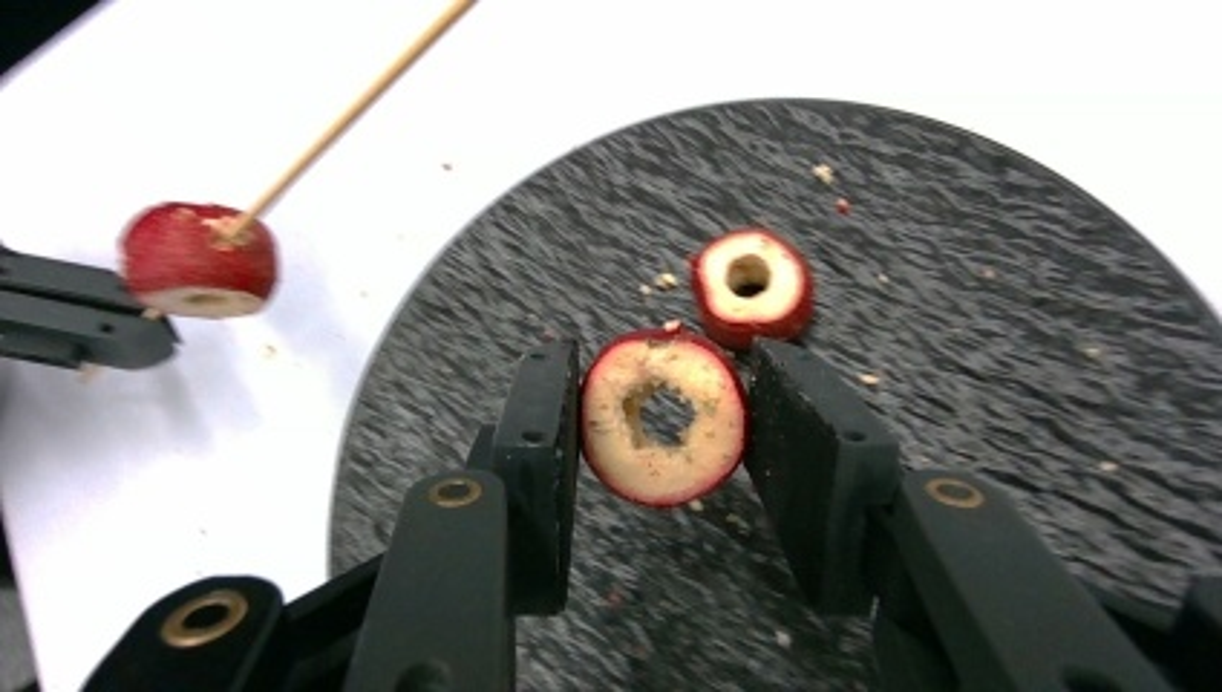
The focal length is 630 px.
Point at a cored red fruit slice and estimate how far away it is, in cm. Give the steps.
Pixel: (635, 459)
Opposite edges: (665, 330), (665, 506)
Apparent size = 506 - 330 = 176 px
Real size ≈ 2.4 cm
Depth = focal length × real size / apparent size = 630 × 2.4 / 176 = 8.6 cm
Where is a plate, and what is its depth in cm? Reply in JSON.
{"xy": [1013, 289], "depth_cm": 14.6}
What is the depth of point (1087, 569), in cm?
12.5
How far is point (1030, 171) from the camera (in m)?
0.149
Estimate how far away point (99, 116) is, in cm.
30.6
